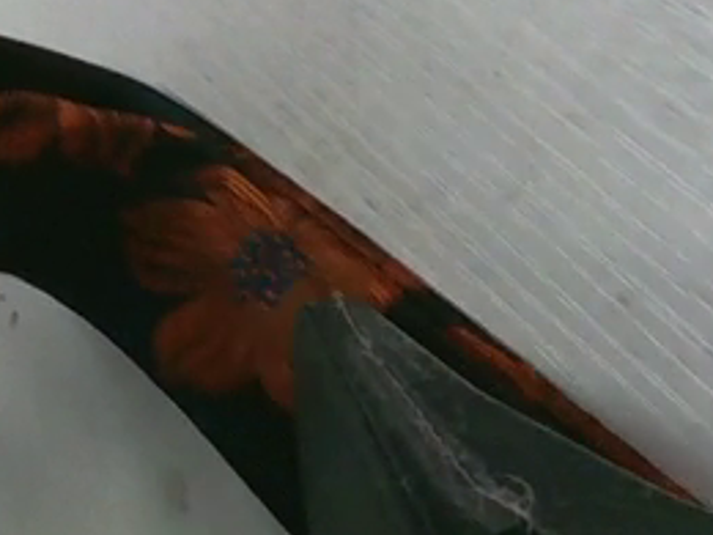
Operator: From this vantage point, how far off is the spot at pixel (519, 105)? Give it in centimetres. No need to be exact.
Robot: 15 centimetres
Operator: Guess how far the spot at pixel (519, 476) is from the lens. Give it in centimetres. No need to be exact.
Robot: 9 centimetres
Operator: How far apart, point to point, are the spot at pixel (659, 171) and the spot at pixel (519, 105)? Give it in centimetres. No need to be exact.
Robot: 2 centimetres
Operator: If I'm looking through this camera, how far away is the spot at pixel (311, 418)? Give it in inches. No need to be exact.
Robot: 6 inches
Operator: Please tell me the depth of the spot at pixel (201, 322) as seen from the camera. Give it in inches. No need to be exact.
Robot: 7 inches
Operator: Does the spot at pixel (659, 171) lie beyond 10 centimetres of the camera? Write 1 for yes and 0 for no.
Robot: 1
